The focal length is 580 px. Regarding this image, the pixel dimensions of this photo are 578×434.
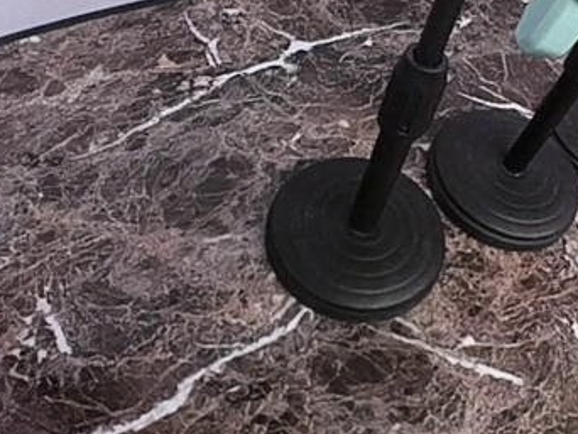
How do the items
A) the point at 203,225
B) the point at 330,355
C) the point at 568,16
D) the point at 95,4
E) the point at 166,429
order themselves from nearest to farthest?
the point at 568,16 → the point at 166,429 → the point at 330,355 → the point at 203,225 → the point at 95,4

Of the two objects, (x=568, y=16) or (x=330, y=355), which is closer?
(x=568, y=16)

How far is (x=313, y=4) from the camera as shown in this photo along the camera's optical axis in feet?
1.558

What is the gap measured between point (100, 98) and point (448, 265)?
0.265m

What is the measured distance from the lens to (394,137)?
0.257m

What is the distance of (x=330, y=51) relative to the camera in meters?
0.444

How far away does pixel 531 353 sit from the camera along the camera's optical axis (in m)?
0.322

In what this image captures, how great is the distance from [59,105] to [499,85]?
1.121 ft

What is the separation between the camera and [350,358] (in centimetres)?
31.3

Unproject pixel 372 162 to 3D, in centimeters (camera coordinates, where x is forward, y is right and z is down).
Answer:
(28.5, 4.1, -2.7)

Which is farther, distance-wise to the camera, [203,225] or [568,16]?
[203,225]

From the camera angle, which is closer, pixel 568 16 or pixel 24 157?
pixel 568 16

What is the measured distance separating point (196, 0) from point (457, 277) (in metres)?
0.307

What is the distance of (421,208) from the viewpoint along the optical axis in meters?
0.351

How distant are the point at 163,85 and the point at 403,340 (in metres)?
0.244

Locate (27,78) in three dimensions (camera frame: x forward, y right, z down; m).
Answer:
(0.402, -0.199, -0.104)

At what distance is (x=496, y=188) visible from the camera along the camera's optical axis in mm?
362

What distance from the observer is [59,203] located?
34.9cm

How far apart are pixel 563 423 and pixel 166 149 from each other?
0.993 feet

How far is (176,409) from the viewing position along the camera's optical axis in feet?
0.950

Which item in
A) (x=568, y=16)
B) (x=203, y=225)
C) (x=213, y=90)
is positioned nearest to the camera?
(x=568, y=16)

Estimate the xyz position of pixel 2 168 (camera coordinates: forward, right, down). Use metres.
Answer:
(0.359, -0.193, -0.033)

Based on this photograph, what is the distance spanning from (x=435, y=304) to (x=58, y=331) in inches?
8.65
